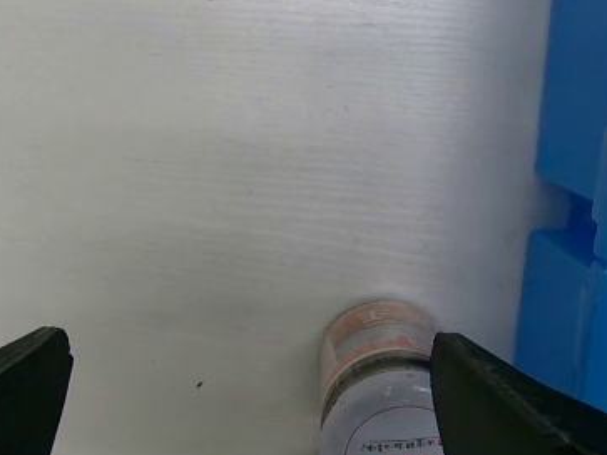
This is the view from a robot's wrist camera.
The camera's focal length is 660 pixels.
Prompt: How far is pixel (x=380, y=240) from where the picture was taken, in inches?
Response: It's roughly 12.2 in from the lens.

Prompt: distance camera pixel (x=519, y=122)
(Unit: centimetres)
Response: Roughly 29.8 cm.

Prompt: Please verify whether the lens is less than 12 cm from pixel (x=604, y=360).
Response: no

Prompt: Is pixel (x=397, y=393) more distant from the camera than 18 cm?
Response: yes

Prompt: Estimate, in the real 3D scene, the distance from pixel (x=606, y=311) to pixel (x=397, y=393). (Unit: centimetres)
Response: That's roughly 7.2 cm.

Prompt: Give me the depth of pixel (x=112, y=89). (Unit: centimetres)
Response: Estimated at 29.8 cm.

